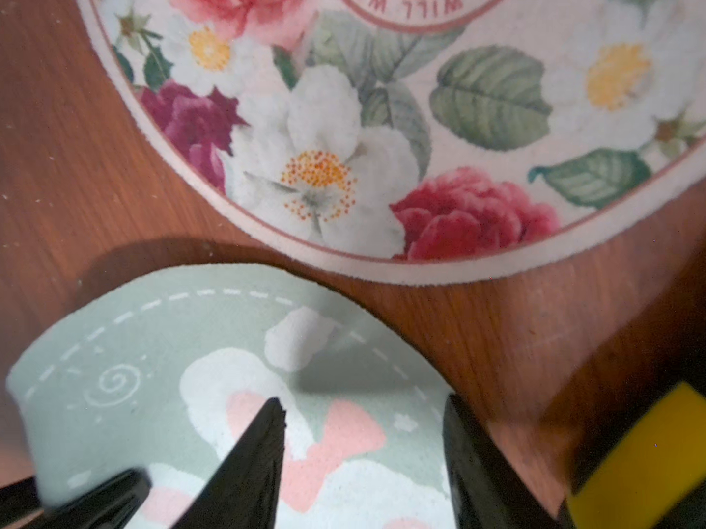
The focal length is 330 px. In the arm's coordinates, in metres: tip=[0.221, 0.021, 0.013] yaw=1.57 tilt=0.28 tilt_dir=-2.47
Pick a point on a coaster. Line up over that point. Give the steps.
Coaster: pixel (432, 110)
Spot straight below the gripper: (373, 399)
Offset right in the picture ~ 0.014 m
Offset up in the picture ~ 0.079 m
Picture right, in the arm's axes = (cos(yaw), sin(yaw)) = (cos(1.57), sin(1.57)) = (0.001, 1.000)
Picture up, in the arm's axes = (-sin(yaw), cos(yaw)) = (-1.000, 0.001)
Move = offset right * picture right + offset up * picture up = 0.014 * (0.001, 1.000) + 0.079 * (-1.000, 0.001) = (-0.079, 0.014) m
New position = tip + move = (0.221, 0.021) + (-0.079, 0.014) = (0.142, 0.035) m
Length of the move = sqrt((-0.079)**2 + 0.014**2) = 0.080 m
Lined up before moving (within 0.02 m)? 0.080 >= 0.02, so no
